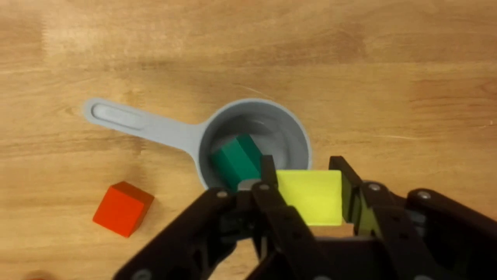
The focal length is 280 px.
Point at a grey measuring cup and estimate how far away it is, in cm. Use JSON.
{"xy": [252, 102], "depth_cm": 20.9}
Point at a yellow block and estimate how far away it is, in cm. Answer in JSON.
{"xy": [310, 198], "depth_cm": 14.6}
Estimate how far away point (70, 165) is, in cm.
25.6
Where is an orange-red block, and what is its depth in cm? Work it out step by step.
Pixel: (119, 210)
Edge pixels: (111, 230), (135, 186)
Apparent size = √((135 − 111)² + (230 − 186)²) = 50 px
Physical size ≈ 4.0 cm
Distance from the camera = focal length × physical size / apparent size = 280 × 4.0 / 50 = 22.4 cm
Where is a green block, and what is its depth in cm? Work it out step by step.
Pixel: (236, 161)
Edge pixels: (219, 176), (259, 149)
Apparent size = √((259 − 219)² + (176 − 149)²) = 48 px
Physical size ≈ 4.0 cm
Distance from the camera = focal length × physical size / apparent size = 280 × 4.0 / 48 = 23.3 cm
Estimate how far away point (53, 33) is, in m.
0.254
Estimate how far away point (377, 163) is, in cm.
27.7
